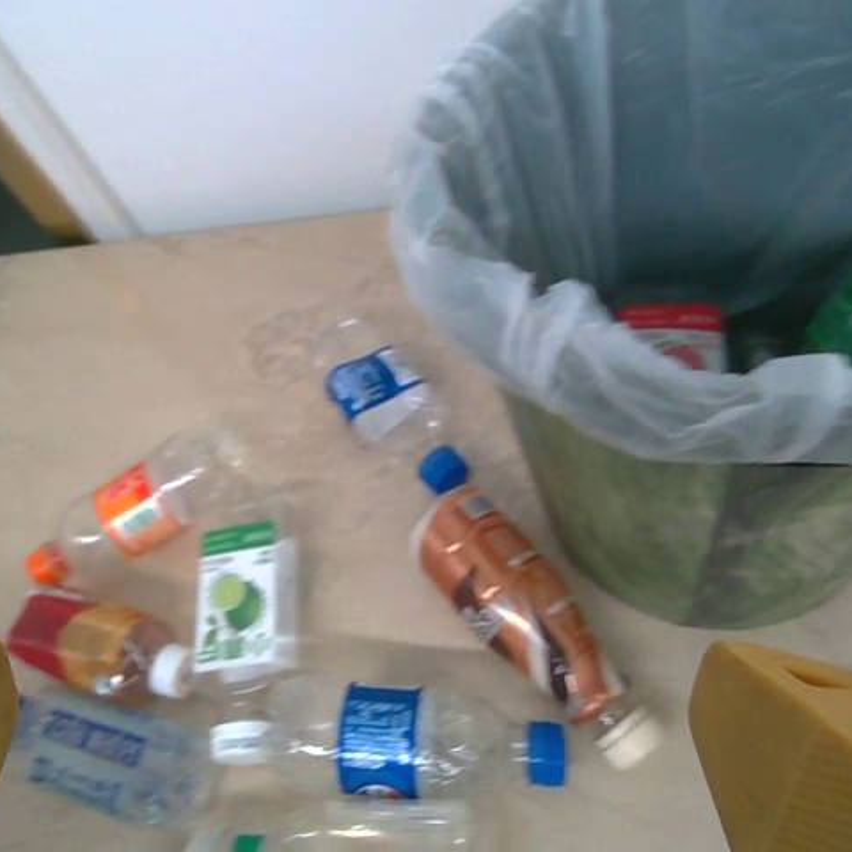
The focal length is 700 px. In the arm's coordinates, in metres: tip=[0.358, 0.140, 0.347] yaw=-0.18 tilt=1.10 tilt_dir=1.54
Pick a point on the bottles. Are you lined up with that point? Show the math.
Bottles: at (503, 606)
Going straight down, the gripper lands at: (547, 847)
Gap right in the picture ~ -0.002 m
Gap up in the picture ~ 0.107 m
Picture right, in the arm's axes = (cos(yaw), sin(yaw)) = (cos(-0.18), sin(-0.18)) = (0.984, -0.179)
Picture up, in the arm's axes = (-sin(yaw), cos(yaw)) = (0.179, 0.984)
Move = gap right * picture right + gap up * picture up = -0.002 * (0.984, -0.179) + 0.107 * (0.179, 0.984) = (0.017, 0.106) m
Target = tip + move = (0.358, 0.140) + (0.017, 0.106) = (0.375, 0.246) m
Distance to move = sqrt(0.017**2 + 0.106**2) = 0.107 m
Lined up (within 0.02 m)? 0.107 >= 0.02, so no
